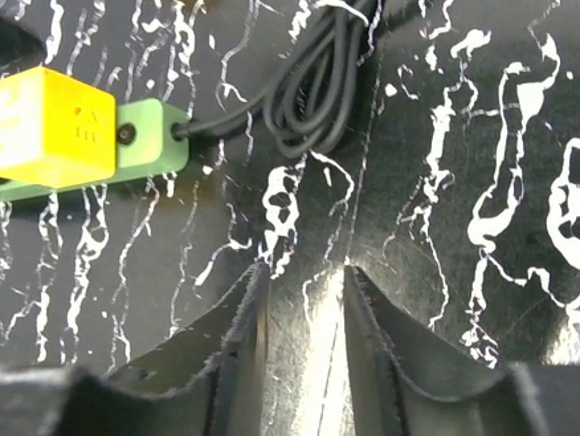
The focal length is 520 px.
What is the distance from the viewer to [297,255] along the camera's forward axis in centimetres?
32.7

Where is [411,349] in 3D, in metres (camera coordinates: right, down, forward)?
(0.020, 0.022, 0.087)

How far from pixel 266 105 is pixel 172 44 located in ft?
0.382

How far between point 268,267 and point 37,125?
0.162 m

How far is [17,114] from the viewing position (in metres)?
0.319

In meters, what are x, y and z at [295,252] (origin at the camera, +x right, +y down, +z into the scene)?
(0.004, 0.022, 0.327)

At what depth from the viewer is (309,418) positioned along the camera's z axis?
0.310 metres

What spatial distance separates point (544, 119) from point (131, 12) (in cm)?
32.1

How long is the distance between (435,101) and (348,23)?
70 mm

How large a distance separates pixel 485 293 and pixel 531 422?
0.857ft

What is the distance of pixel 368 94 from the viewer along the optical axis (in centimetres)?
32.0

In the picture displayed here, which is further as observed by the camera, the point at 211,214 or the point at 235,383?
the point at 211,214

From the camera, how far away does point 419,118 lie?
0.304 meters

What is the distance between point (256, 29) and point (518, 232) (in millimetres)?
221

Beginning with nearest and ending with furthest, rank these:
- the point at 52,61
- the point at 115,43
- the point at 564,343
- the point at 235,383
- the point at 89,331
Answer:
the point at 235,383 < the point at 564,343 < the point at 89,331 < the point at 115,43 < the point at 52,61

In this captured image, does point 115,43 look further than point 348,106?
Yes

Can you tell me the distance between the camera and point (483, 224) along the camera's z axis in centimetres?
28.1

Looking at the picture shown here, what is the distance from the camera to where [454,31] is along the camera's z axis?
0.988 ft

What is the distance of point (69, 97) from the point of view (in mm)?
330

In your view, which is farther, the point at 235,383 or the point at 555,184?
the point at 555,184

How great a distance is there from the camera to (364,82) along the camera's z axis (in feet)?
1.056

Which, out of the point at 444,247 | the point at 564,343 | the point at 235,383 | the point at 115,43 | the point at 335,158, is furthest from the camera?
the point at 115,43

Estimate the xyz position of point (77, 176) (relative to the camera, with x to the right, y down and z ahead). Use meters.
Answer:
(-0.141, -0.027, 0.350)
